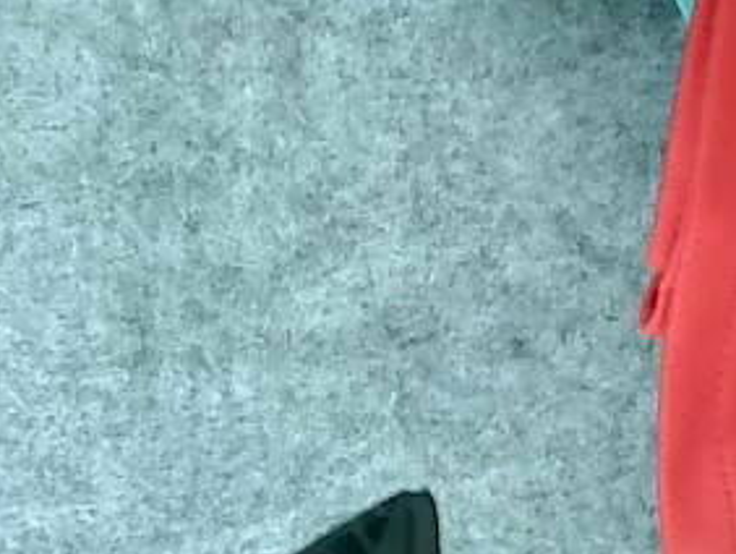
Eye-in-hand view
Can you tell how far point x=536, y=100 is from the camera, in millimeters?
173 millimetres
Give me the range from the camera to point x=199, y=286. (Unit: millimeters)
190 millimetres
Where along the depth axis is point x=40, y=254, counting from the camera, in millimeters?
190 millimetres
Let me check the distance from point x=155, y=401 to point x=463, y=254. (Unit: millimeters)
57 millimetres
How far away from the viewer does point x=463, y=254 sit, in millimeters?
184 millimetres
